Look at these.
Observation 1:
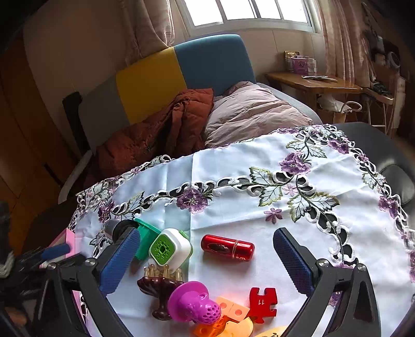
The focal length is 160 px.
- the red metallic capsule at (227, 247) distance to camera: 19.1 cm
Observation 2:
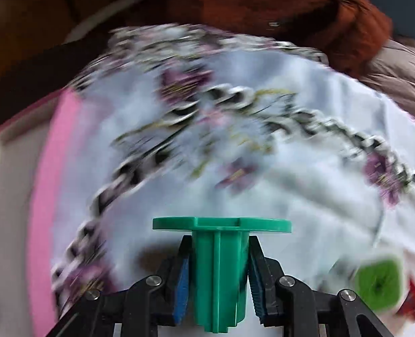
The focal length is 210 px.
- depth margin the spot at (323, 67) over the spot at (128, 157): 5.2 cm
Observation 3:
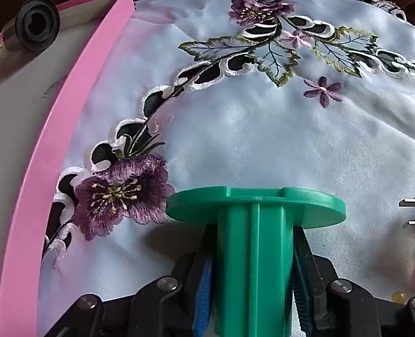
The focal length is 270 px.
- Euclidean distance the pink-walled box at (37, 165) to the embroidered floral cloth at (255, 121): 12.5 cm
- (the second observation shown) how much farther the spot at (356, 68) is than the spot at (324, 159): 15.9 cm
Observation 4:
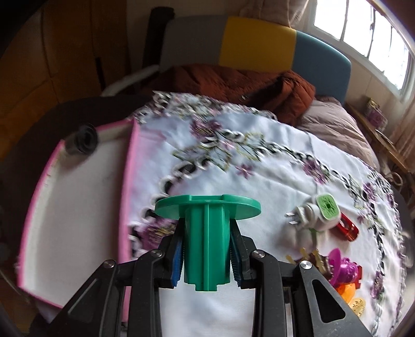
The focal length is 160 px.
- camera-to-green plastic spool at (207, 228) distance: 9.1 cm
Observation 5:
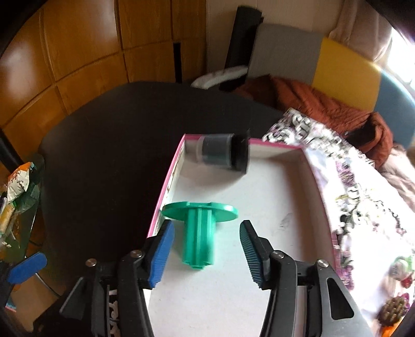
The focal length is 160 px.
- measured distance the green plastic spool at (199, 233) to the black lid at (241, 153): 10.5 cm
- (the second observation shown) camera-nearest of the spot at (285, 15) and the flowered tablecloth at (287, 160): The flowered tablecloth at (287, 160)
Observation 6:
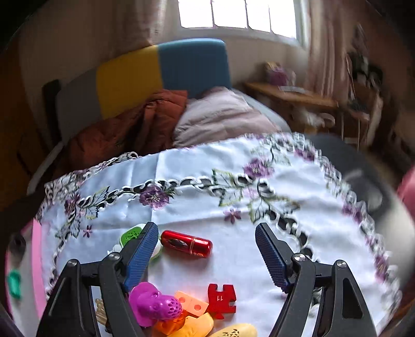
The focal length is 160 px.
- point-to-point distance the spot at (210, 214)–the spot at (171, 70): 78.9 cm
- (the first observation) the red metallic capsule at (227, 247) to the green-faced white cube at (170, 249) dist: 7.3 cm
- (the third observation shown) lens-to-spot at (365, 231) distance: 11.8 cm
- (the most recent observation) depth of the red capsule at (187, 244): 19.6 cm
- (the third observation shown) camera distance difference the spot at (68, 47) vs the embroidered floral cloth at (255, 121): 6.5 cm
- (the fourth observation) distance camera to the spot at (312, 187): 23.1 cm
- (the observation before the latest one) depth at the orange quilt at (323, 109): 47.3 cm
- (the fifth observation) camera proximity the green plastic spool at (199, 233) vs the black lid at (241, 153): The green plastic spool
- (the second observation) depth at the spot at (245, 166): 15.7 cm
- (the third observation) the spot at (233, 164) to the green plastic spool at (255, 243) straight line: 5.9 cm
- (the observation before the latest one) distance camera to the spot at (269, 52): 61.3 cm
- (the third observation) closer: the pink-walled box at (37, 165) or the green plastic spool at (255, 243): The green plastic spool
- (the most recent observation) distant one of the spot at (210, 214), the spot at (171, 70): The spot at (171, 70)
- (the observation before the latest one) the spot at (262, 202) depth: 18.9 cm
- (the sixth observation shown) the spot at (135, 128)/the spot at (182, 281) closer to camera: The spot at (182, 281)
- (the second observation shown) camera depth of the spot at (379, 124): 17.4 cm
